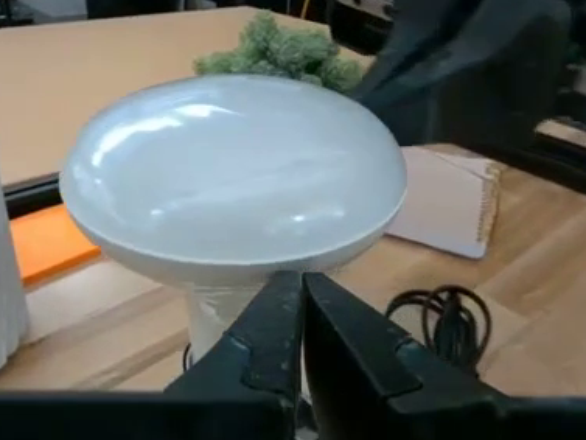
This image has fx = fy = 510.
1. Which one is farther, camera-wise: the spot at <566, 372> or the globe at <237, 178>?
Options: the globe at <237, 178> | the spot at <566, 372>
the spot at <566, 372>
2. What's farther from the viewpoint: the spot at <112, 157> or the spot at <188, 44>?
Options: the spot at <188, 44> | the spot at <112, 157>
the spot at <188, 44>
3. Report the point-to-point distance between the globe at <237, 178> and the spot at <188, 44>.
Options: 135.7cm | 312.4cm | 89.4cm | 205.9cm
89.4cm
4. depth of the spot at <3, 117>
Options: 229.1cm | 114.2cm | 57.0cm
57.0cm
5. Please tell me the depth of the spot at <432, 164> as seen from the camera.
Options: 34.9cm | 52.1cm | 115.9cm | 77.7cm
52.1cm
